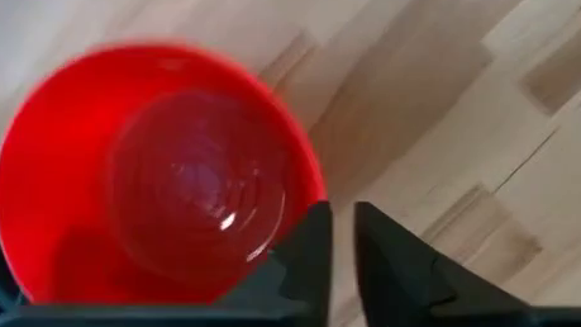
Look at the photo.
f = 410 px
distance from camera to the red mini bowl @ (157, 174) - 0.171 meters
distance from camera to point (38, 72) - 0.185 meters
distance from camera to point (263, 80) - 0.173 meters
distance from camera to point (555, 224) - 0.168 meters
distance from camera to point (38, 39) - 0.182 meters
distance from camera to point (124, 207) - 0.172 meters
